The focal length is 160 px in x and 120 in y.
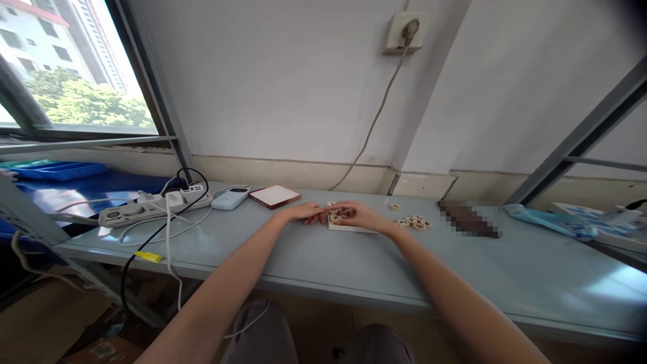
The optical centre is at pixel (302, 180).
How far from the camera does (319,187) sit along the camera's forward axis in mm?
632

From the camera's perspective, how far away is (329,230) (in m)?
0.371

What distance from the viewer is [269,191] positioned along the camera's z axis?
52.4cm

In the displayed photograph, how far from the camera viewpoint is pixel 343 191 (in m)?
0.630

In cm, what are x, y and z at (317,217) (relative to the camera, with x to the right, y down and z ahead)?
(3.7, 12.5, 40.1)

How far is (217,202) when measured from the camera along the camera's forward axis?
43.9 cm

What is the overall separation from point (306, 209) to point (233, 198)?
0.743 feet

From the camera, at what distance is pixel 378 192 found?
626 millimetres

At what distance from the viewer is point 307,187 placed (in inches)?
25.21

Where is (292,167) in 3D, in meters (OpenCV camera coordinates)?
(-0.039, -0.070, 0.633)

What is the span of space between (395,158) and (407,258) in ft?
1.469

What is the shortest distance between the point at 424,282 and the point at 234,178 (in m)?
0.680

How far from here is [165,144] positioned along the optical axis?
0.646 m

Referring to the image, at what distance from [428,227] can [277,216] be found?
0.361m

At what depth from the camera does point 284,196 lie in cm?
48.6

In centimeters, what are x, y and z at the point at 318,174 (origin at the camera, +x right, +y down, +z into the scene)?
(6.2, -3.1, 62.3)

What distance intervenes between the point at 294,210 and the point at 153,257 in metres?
0.277
